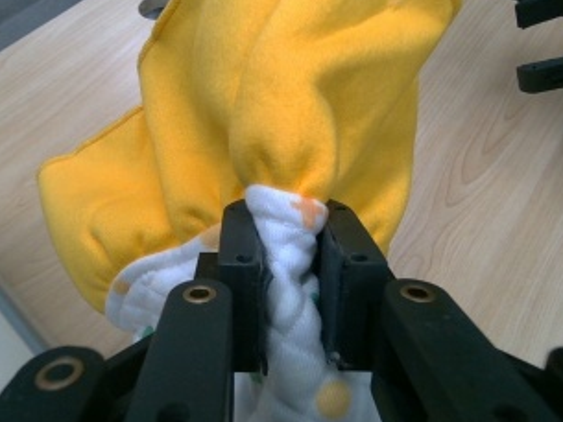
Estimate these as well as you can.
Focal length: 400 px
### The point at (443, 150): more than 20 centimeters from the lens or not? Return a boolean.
True

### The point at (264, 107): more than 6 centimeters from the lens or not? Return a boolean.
True

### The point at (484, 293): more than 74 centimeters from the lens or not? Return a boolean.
False

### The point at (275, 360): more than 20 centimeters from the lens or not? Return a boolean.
False

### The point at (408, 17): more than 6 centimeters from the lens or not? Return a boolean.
True

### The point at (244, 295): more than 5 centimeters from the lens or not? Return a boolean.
True

